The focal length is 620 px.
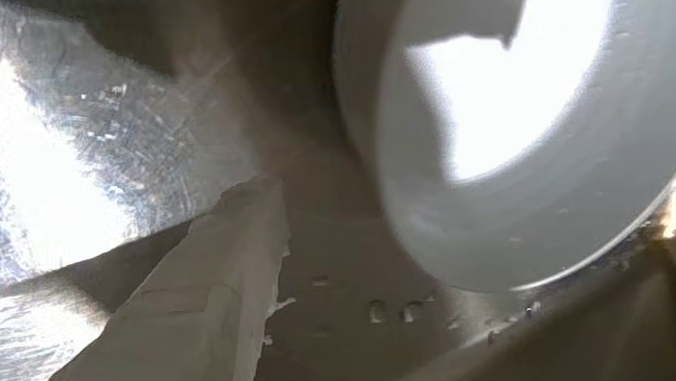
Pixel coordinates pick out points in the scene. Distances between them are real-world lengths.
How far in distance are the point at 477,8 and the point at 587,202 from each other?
0.244ft

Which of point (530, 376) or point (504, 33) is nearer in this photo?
point (504, 33)

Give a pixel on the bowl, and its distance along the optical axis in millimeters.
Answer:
(556, 92), 196 millimeters

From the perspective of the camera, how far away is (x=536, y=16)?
183 millimetres

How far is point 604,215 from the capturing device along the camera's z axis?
7.87 inches

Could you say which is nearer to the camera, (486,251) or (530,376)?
(486,251)

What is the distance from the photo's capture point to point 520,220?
7.65 inches

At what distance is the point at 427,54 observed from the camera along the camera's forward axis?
18.1 cm

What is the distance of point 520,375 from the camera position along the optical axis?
264 mm

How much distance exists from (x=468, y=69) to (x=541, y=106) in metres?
0.031

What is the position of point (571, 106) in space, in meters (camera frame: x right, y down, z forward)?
(0.078, -0.029, 0.200)

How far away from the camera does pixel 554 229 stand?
0.634 ft

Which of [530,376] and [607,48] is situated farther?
[530,376]

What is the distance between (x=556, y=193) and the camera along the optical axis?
199 mm

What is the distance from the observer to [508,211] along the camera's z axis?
7.71 inches

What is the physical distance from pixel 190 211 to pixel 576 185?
0.403ft

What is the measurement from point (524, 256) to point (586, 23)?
0.248ft

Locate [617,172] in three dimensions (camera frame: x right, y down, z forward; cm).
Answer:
(9.7, -0.7, 20.4)
